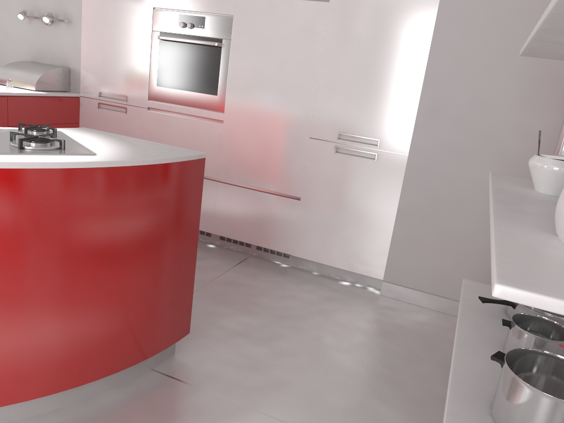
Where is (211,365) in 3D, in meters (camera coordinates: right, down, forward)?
(-0.30, 0.65, 2.05)

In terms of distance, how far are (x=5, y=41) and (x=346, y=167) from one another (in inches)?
112

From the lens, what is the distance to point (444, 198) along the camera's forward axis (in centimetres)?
274

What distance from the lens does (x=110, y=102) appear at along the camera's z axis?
3496 mm

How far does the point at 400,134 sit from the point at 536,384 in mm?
1674

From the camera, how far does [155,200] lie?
5.57ft

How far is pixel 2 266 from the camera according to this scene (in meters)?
1.41

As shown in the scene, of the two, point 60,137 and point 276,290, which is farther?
point 276,290

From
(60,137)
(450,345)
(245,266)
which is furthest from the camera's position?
(245,266)

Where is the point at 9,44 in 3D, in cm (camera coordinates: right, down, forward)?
(-209, -128, 374)

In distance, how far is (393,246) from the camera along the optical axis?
291cm

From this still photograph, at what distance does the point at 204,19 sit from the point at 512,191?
2.21 metres

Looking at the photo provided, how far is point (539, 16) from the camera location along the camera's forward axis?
240 cm

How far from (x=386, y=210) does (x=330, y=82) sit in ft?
2.69

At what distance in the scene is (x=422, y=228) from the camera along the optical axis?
2824mm

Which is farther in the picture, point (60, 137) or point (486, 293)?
point (486, 293)

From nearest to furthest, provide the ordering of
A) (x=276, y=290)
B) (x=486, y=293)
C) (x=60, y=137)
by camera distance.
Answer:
(x=60, y=137), (x=486, y=293), (x=276, y=290)

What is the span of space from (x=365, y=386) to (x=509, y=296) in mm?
1387

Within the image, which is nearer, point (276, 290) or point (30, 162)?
point (30, 162)

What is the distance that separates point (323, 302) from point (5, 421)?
1656 millimetres

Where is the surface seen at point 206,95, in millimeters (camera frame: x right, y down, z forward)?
(-494, -756, 3186)

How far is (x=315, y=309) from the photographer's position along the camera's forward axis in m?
2.68

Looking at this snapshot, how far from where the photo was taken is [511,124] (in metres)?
2.54
